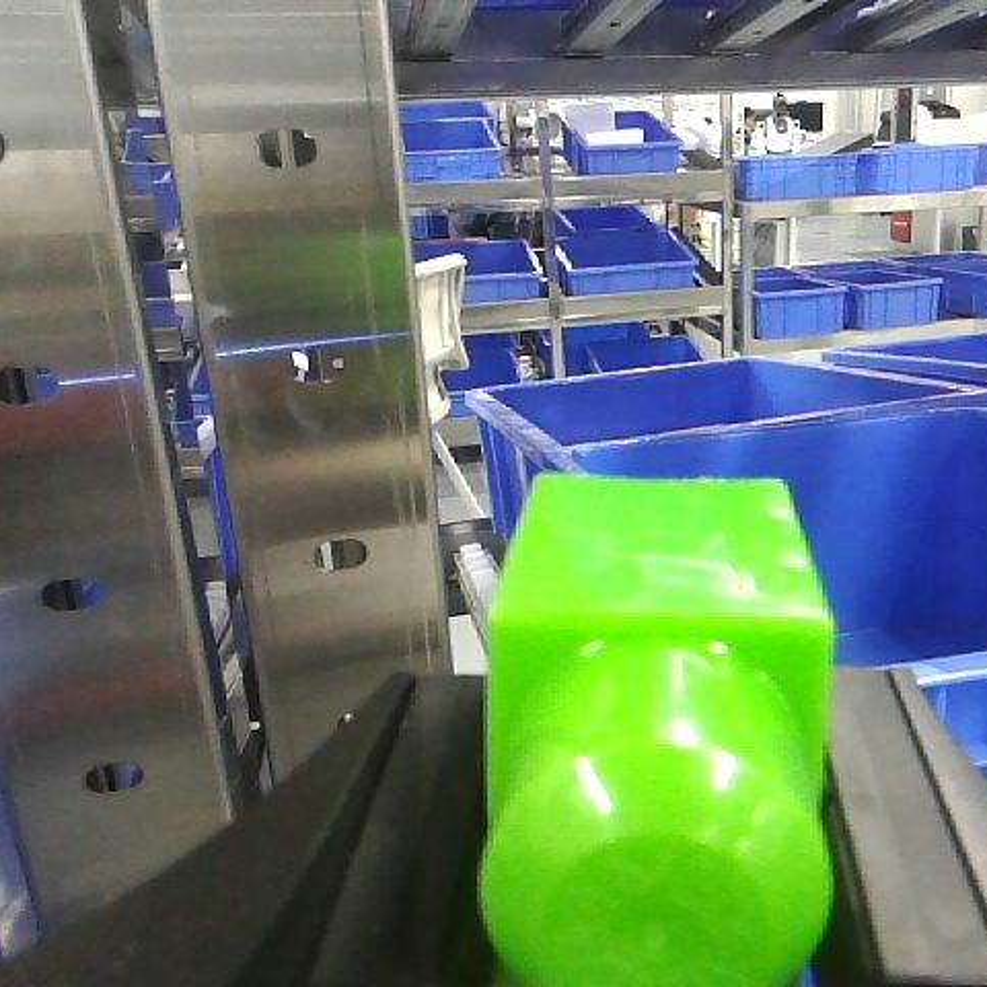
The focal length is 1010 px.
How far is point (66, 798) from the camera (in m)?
0.236
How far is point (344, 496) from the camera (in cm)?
24.7
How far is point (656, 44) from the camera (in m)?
0.993
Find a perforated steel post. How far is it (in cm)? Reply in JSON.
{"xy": [288, 350], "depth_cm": 23.4}
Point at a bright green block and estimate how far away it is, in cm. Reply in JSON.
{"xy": [656, 700], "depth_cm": 8.0}
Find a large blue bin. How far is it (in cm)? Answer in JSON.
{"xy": [965, 535], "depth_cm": 73.4}
